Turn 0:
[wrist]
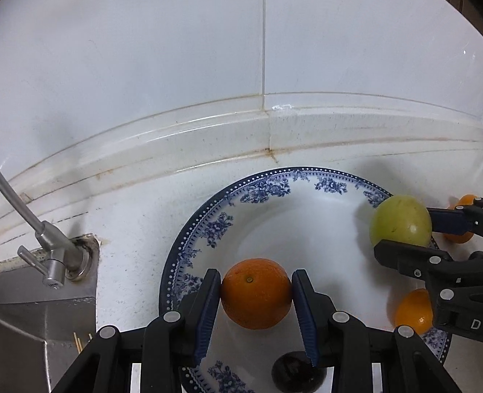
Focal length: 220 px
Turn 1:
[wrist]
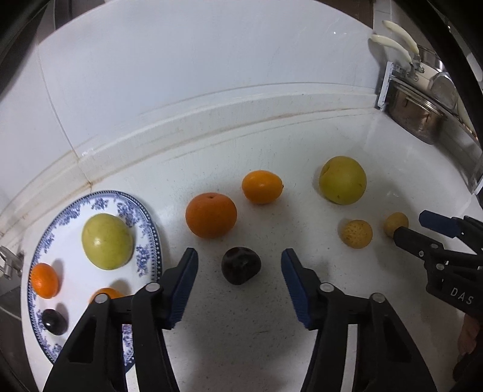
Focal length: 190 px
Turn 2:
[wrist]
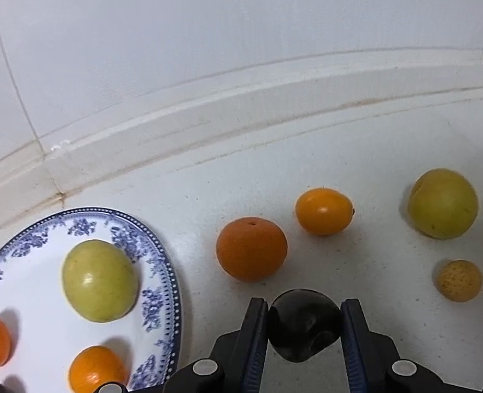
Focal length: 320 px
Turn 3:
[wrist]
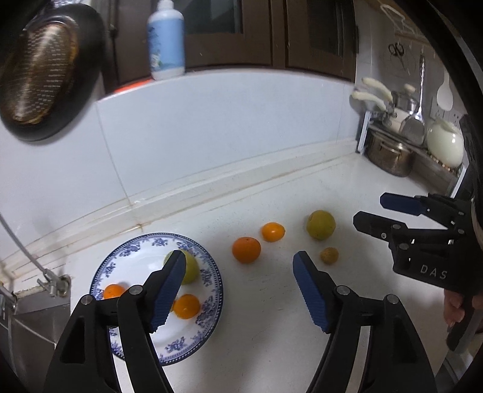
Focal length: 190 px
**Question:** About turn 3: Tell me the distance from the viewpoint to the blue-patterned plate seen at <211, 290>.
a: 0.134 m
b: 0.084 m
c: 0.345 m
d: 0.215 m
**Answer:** d: 0.215 m

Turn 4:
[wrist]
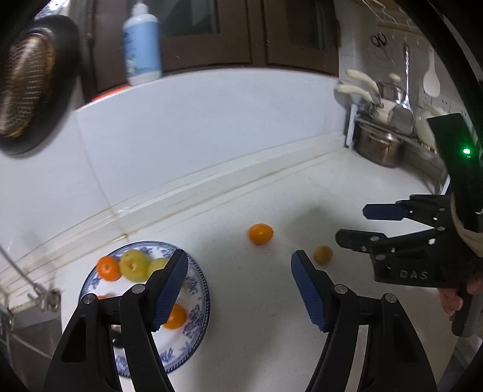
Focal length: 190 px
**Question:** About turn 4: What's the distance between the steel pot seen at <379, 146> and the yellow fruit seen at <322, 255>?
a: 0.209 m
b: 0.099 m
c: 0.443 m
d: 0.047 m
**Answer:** c: 0.443 m

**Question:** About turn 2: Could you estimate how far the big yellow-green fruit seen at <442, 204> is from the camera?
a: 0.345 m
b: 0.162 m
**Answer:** b: 0.162 m

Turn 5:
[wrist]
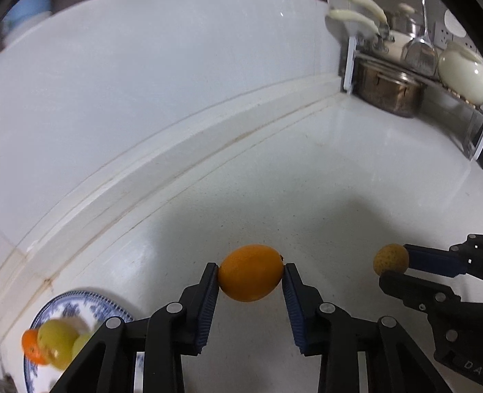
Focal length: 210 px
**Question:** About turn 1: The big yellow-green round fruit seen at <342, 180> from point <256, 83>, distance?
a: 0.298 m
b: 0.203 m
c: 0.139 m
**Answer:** b: 0.203 m

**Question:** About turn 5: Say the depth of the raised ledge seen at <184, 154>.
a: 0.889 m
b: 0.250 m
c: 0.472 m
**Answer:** b: 0.250 m

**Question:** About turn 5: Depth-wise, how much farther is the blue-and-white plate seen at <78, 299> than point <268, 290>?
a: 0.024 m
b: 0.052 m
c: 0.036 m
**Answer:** c: 0.036 m

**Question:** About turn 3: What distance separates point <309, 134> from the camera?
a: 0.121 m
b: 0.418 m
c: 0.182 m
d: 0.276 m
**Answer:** b: 0.418 m

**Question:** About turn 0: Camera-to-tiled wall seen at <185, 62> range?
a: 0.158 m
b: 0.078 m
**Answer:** a: 0.158 m

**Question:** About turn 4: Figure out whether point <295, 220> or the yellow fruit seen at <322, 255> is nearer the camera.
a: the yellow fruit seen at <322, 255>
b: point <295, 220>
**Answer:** a: the yellow fruit seen at <322, 255>

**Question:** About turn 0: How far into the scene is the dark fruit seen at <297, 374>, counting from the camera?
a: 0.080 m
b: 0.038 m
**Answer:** a: 0.080 m

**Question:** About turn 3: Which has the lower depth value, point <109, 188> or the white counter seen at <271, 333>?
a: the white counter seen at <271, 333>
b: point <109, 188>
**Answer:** a: the white counter seen at <271, 333>

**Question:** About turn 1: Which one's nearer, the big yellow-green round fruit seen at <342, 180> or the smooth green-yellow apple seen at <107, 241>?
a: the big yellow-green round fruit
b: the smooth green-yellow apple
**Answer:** b: the smooth green-yellow apple

